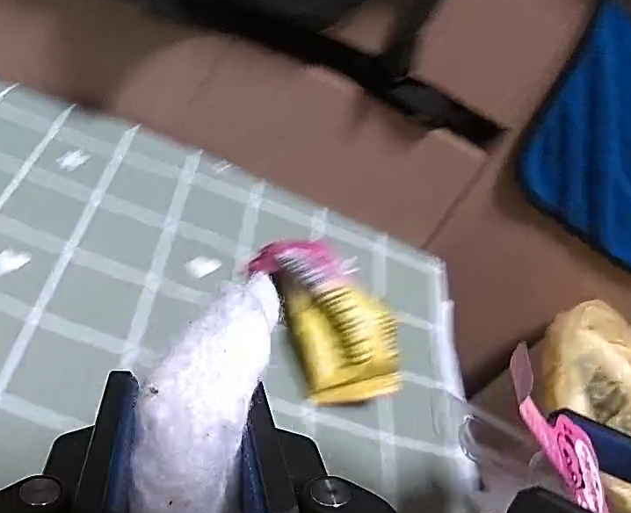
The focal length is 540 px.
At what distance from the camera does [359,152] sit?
1.273ft

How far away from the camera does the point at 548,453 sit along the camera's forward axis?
0.177m

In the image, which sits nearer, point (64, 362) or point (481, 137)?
point (64, 362)

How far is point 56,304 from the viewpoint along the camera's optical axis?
0.767 feet

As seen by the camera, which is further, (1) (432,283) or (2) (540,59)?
(1) (432,283)

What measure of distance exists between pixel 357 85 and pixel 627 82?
212mm

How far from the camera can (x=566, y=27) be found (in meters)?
0.330

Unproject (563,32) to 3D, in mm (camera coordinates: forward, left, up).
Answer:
(332, -185, 151)

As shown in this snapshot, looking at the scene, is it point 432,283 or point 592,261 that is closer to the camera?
point 432,283

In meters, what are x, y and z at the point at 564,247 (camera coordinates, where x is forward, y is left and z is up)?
(0.454, -0.228, 0.007)

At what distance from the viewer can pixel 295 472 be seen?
89 millimetres

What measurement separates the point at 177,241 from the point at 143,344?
0.080 m

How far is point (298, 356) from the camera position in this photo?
0.291m

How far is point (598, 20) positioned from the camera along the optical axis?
12.49 inches

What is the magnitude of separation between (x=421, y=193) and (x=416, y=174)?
0.71 inches

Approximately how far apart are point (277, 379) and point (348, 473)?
6.1cm

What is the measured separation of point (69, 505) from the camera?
7.1 centimetres
